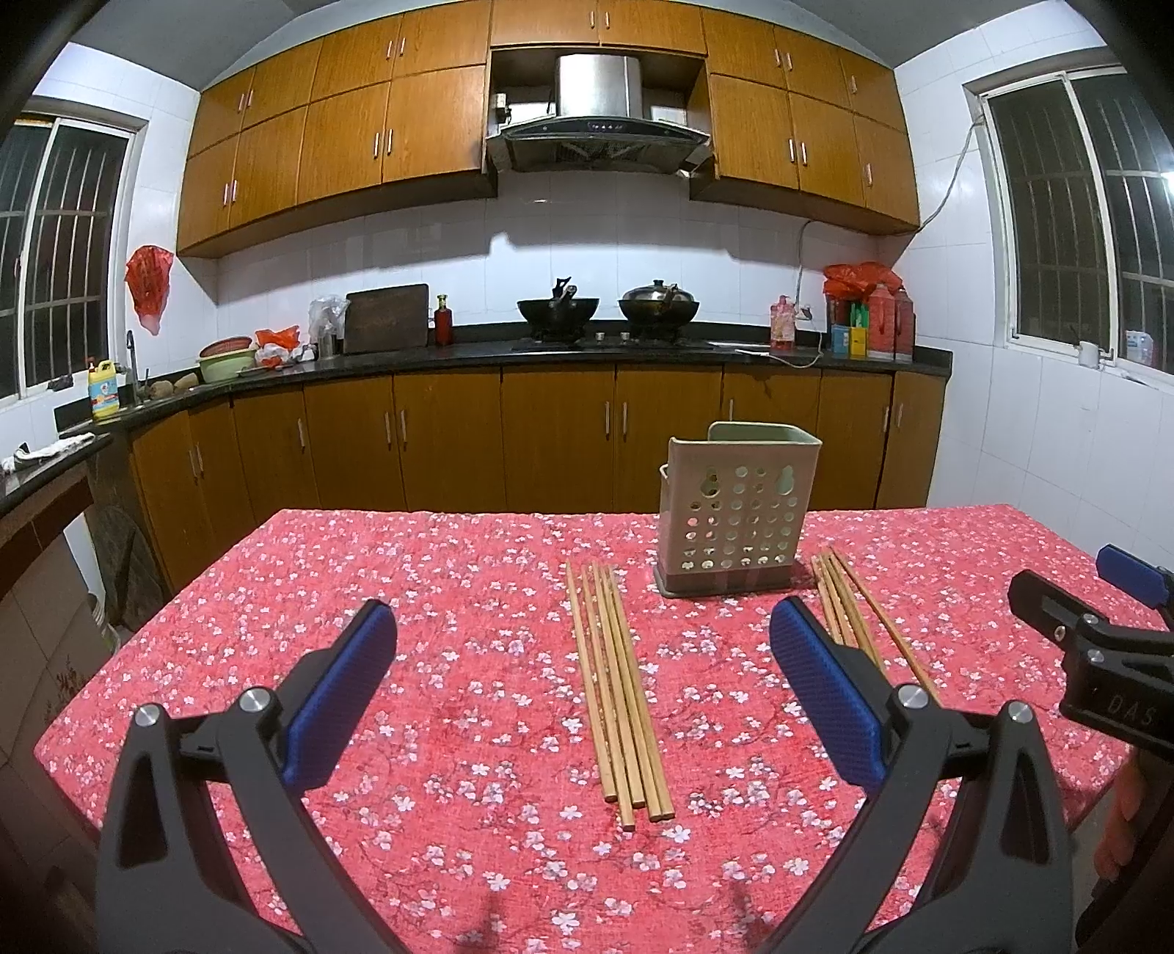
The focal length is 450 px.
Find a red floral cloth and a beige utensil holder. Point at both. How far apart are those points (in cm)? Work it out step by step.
Red floral cloth: at (462, 809), depth ≈ 18.7 cm
Beige utensil holder: at (735, 492), depth ≈ 35.6 cm
Gap across the image ≈ 25.1 cm
Depth gap = 35.6 - 18.7 = 16.9 cm
Distance = √(gap across the image² + depth gap²) = √(25.1² + 16.9²) = 30.3 cm
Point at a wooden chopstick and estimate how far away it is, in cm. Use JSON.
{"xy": [580, 643], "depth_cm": 32.5}
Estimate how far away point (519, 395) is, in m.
1.48
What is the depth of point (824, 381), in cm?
152.2
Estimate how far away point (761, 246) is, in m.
1.87
